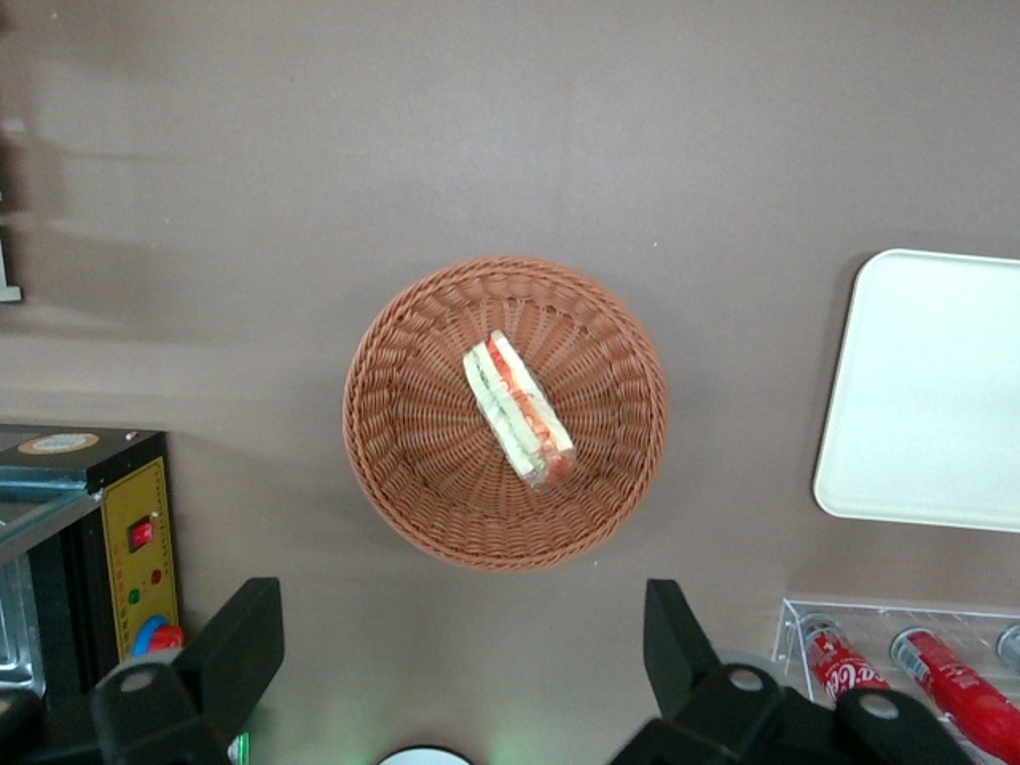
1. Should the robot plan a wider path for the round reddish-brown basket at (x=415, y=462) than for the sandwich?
yes
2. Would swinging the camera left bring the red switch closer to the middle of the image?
yes
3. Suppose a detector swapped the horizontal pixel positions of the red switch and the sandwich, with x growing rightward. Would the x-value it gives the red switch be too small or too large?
too large
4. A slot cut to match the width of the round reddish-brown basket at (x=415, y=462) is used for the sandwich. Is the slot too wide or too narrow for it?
too wide
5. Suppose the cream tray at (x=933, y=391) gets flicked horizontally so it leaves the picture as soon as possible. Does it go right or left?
right
